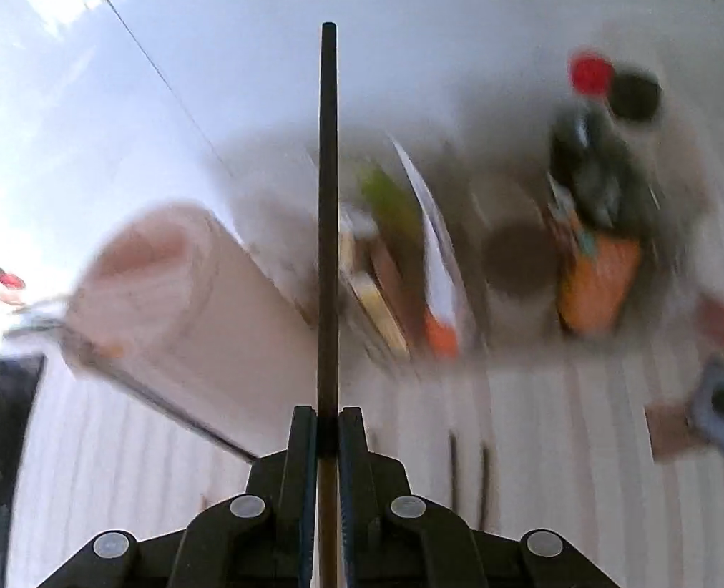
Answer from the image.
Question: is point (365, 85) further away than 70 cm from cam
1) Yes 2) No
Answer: 2

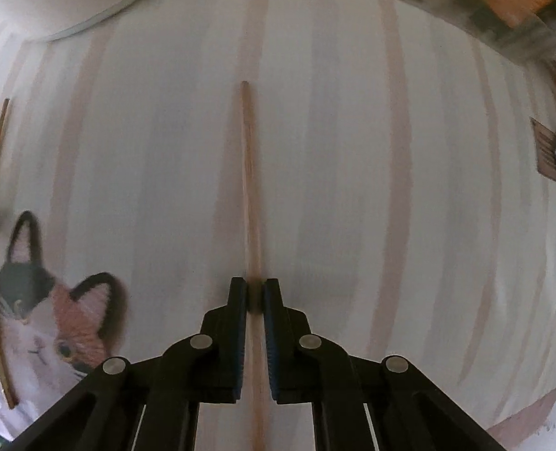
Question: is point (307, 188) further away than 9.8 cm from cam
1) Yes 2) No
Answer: 1

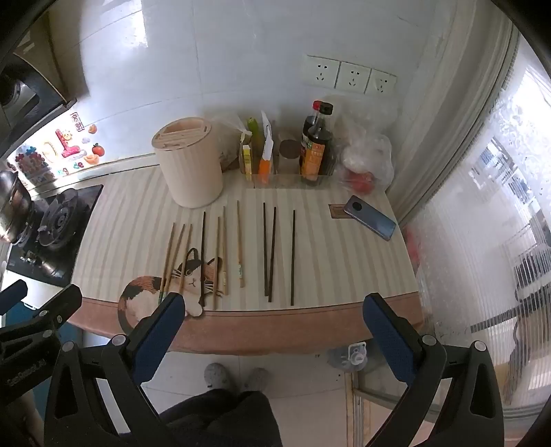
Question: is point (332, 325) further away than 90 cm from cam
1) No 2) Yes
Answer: 1

